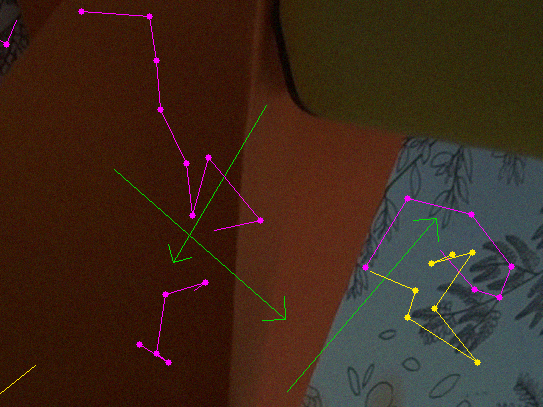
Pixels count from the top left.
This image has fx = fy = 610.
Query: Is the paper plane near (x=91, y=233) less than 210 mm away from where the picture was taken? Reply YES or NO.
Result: YES.
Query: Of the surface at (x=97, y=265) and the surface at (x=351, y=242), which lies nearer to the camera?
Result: The surface at (x=97, y=265).
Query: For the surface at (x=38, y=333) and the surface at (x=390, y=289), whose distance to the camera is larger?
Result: The surface at (x=390, y=289).
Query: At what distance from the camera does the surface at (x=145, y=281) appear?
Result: Approx. 89 mm.
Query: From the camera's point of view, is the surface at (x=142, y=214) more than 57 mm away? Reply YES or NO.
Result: YES.
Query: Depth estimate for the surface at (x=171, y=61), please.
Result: Approx. 81 mm.
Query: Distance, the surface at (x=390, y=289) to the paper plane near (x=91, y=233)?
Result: Approx. 77 mm.
